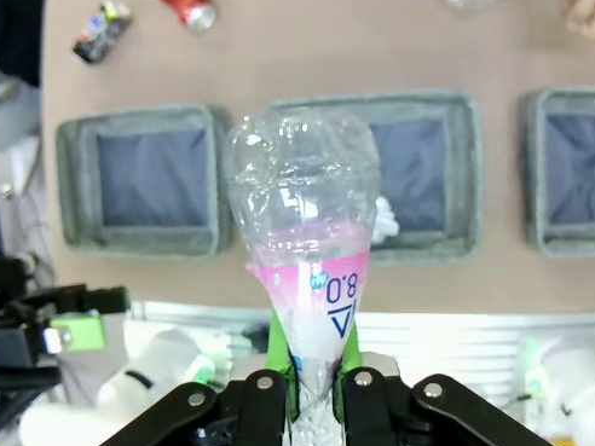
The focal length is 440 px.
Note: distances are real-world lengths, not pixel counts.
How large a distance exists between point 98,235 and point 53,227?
0.12 metres

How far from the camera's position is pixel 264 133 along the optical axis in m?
0.11

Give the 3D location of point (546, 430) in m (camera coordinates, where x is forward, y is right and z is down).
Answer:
(0.710, 0.492, 0.410)

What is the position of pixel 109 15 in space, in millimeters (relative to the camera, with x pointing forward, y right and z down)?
(625, -307, -341)

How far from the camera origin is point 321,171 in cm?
10.8

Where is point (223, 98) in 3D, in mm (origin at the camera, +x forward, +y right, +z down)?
(657, -114, -191)

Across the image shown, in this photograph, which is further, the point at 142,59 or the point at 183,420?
the point at 142,59

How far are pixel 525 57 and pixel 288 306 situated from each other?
2.011ft

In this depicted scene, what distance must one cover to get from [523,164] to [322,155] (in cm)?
57.1

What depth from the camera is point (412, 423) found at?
0.10 m

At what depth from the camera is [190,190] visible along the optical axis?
68.6cm

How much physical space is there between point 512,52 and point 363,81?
0.23 m

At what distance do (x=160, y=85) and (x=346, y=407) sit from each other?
676 millimetres

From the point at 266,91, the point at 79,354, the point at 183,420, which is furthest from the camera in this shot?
the point at 79,354

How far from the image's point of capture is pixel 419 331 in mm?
801

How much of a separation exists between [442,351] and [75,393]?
6.379ft

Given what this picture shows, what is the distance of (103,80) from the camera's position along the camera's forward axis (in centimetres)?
69.4

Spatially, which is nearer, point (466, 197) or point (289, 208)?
point (289, 208)

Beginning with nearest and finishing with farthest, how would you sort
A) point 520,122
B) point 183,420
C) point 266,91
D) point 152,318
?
1. point 183,420
2. point 520,122
3. point 266,91
4. point 152,318

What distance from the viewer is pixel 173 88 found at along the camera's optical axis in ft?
2.20

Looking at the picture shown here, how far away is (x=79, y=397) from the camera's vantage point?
1966 millimetres

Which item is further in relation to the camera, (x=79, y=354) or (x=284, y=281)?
(x=79, y=354)

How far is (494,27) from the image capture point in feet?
1.82
